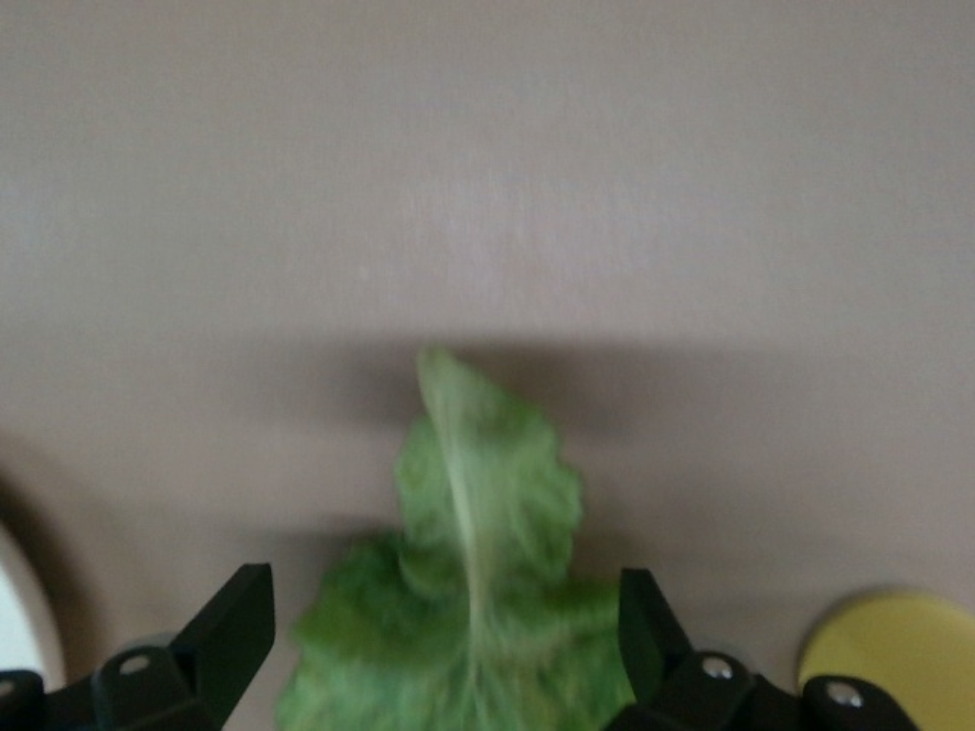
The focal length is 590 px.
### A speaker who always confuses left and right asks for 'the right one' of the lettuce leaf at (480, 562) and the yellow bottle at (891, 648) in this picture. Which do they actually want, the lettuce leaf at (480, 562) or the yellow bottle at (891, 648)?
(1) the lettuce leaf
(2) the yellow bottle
1

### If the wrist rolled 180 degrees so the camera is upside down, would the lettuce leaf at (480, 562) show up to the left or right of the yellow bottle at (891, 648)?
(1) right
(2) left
1

